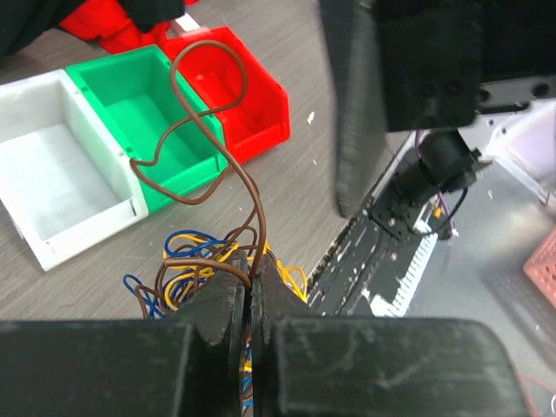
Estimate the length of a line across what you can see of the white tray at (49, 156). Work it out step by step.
Physical size ≈ 18.4 cm
Edges: (7, 84), (97, 241)
Size in the image = sqrt((97 - 7)^2 + (241 - 84)^2) = 181 px
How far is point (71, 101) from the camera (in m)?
0.407
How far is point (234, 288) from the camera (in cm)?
9.9
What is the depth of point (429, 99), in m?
0.159
